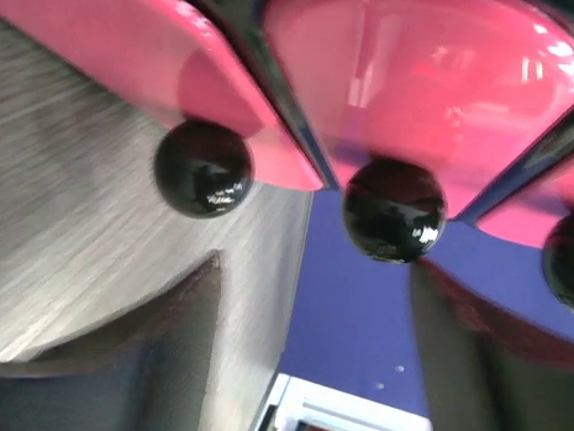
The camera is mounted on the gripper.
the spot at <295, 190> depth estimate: 17 inches
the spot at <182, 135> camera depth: 6 inches
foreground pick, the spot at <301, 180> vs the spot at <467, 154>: The spot at <467, 154>
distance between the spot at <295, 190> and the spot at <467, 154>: 13 inches
